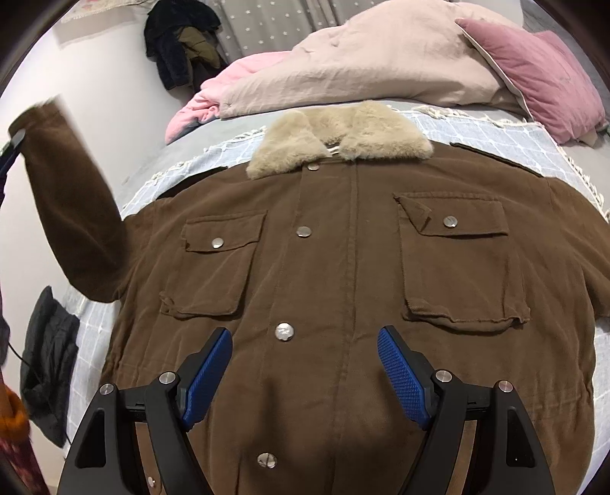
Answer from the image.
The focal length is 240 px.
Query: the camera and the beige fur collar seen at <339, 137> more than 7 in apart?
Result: Yes.
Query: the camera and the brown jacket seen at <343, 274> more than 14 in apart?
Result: No.
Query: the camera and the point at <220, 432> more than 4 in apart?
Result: Yes.
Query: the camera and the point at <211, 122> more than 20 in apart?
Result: Yes.
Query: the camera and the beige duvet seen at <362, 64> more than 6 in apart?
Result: Yes.
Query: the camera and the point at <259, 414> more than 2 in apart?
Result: Yes.
